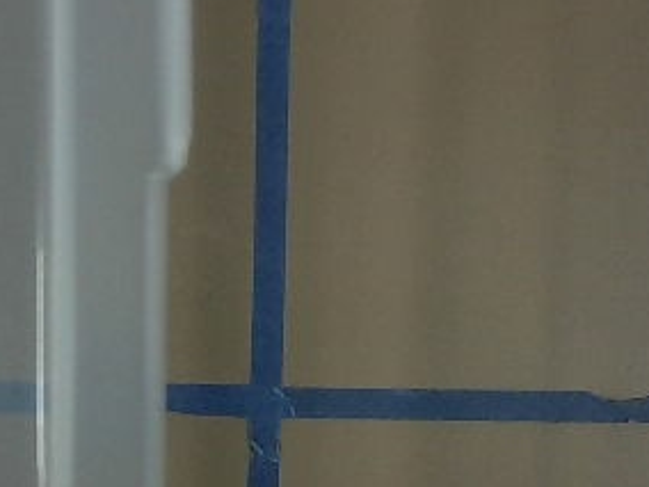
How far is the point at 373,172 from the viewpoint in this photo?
32.5 cm

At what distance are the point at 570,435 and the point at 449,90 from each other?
11.5 centimetres

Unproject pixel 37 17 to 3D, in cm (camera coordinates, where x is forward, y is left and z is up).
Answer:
(31.2, 8.5, 6.7)

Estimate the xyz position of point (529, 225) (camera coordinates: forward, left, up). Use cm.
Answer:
(33.1, -6.3, 0.6)

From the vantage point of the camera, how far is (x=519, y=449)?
1.106 feet

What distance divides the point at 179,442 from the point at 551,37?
16.9 centimetres

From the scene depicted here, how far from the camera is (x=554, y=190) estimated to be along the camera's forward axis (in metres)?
0.330

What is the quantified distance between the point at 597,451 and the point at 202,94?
16.6 centimetres

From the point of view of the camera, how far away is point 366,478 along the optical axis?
13.14 inches

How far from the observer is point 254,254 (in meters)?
0.324

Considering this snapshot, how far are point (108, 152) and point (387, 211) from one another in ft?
0.284

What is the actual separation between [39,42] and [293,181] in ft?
0.283

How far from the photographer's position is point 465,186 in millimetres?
328

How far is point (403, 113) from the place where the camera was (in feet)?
1.064

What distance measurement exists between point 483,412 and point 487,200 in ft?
0.219

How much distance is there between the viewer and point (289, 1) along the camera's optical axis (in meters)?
0.318

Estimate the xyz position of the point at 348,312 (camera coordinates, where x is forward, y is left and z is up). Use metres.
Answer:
(0.328, -0.007, -0.021)

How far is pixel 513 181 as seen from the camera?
1.080 feet
